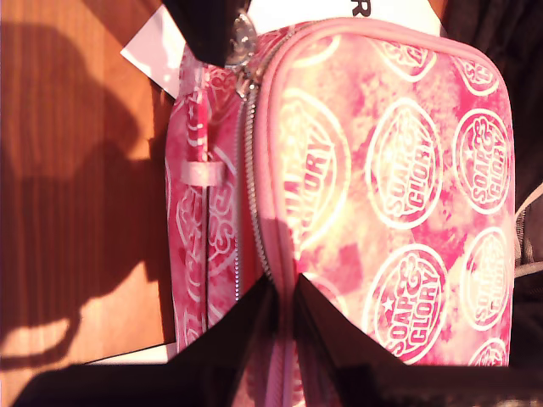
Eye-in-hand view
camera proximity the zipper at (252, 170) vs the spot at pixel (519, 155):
the zipper at (252, 170)
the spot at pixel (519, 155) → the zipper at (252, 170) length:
340 mm
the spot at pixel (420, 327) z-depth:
172 mm
